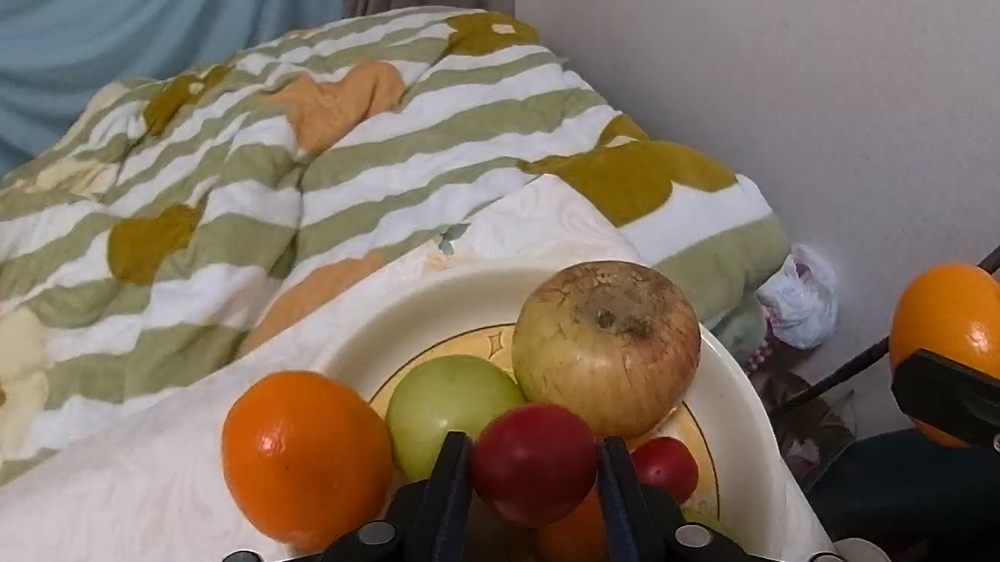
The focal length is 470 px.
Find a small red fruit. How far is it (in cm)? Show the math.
Pixel: (537, 454)
Edges: (490, 507), (579, 418)
Size in the image = sqrt((579 - 490)^2 + (507 - 418)^2) = 126 px
Actual size ≈ 3.0 cm
Depth = focal length * actual size / size in the image = 470 * 3.0 / 126 = 11.2 cm
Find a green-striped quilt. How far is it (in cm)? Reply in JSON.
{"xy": [205, 212], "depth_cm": 43.0}
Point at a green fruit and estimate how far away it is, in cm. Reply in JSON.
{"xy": [457, 393], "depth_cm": 15.3}
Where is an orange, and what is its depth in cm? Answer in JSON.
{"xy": [306, 451], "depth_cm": 11.7}
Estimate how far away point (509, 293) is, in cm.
21.3
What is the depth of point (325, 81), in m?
0.658
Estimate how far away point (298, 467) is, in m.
0.115
